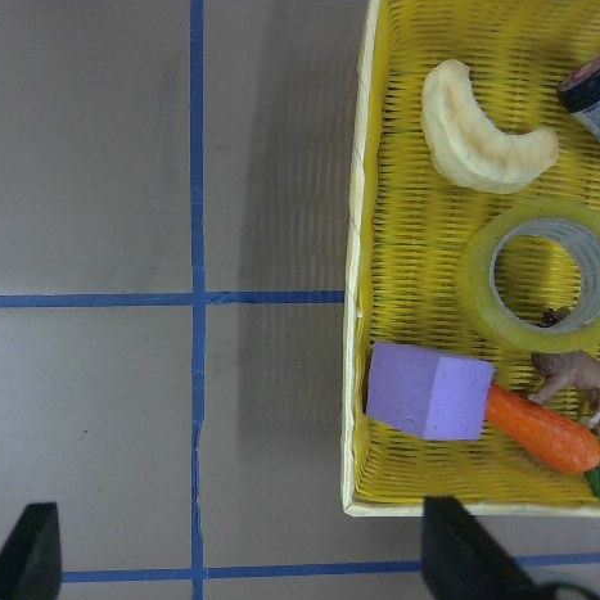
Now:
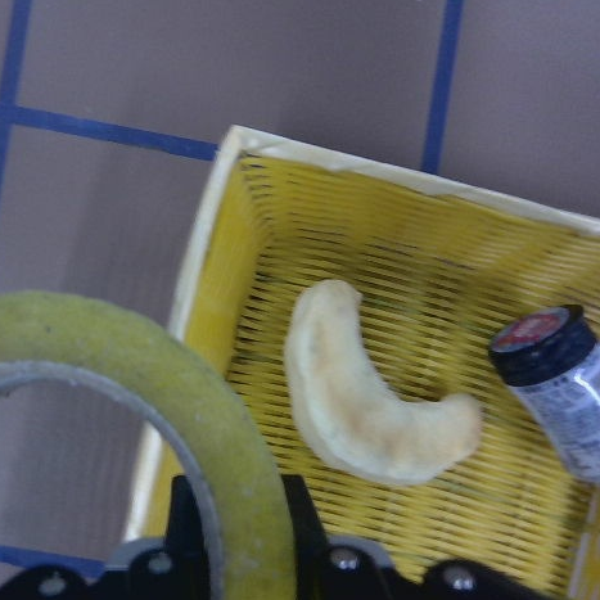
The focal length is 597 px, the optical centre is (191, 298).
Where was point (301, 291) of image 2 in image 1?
[425, 74]
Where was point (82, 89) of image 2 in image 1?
out of view
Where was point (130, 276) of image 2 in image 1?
[301, 90]
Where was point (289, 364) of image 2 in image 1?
[429, 120]
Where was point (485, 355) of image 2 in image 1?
[553, 100]
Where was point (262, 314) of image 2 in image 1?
[398, 99]
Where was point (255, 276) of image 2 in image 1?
[390, 73]
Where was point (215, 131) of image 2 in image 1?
out of view
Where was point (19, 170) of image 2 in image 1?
[212, 27]
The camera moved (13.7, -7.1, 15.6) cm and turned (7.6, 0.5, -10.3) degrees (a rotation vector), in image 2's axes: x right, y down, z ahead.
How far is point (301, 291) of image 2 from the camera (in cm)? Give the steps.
In image 1: (425, 74)
Lens distortion: small
Corrected for the turn = (425, 74) rotated by (-7.6, -0.5, 10.3) degrees = (439, 203)
Shift in x = 439 − 301 = 138 px
Pixels from centre = 439 − 191 = 248 px
Depth = (focal length × move right − pixels from centre × move ahead) / shift = (597 × 13.7 − 248 × 15.6) / 138 = (8178.9 − 3868.8) / 138 = 4310.1 / 138 = 31.2 cm
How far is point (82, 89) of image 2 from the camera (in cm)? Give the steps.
In image 1: out of view, so can't triangulate
Depth by eye ≈ 32.5 cm
